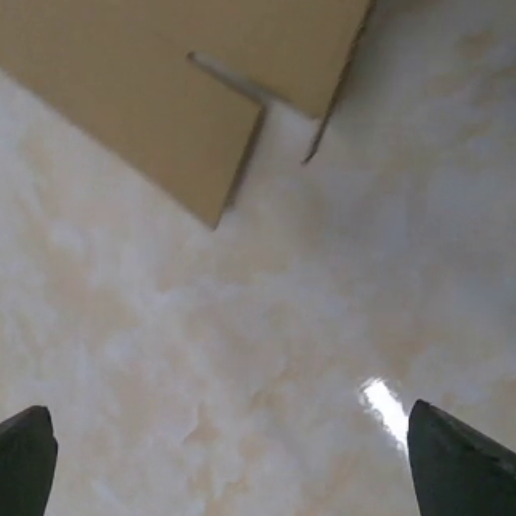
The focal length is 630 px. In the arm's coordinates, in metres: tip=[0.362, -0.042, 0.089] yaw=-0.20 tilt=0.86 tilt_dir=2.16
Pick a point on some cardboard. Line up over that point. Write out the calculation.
Cardboard: pixel (96, 28)
Where the gripper would land: (377, 345)
Error right in the image ≈ -0.121 m
Error up in the image ≈ 0.102 m
Image right, in the arm's axes = (cos(yaw), sin(yaw)) = (cos(-0.20), sin(-0.20)) = (0.980, -0.199)
Image up, in the arm's axes = (-sin(yaw), cos(yaw)) = (0.199, 0.980)
Move = error right × image right + error up × image up = -0.121 × (0.980, -0.199) + 0.102 × (0.199, 0.980) = (-0.098, 0.124) m
Target = tip + move = (0.362, -0.042) + (-0.098, 0.124) = (0.264, 0.082) m
Length of the move = √((-0.098)² + 0.124²) = 0.158 m
Already lined up (within 0.02 m)? 0.158 ≥ 0.02, so no
